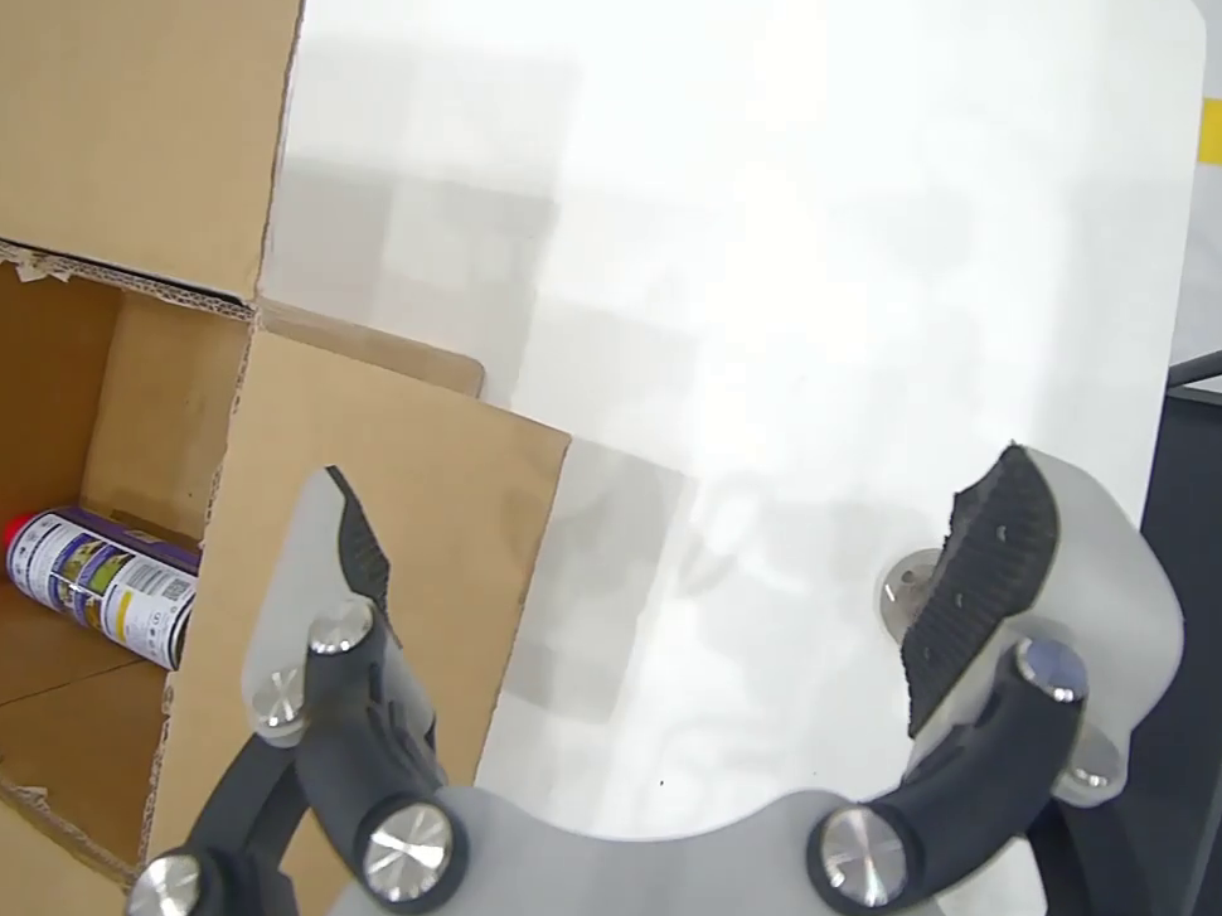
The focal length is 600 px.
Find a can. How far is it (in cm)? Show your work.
Pixel: (105, 581)
Edges: (84, 625), (120, 526)
Apparent size = sqrt((120 - 84)^2 + (625 - 526)^2) = 105 px
Physical size ≈ 6.1 cm
Distance = focal length * physical size / apparent size = 600 * 6.1 / 105 = 34.9 cm
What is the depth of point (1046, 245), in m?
0.288
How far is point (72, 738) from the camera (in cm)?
27.4
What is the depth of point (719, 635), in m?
0.324
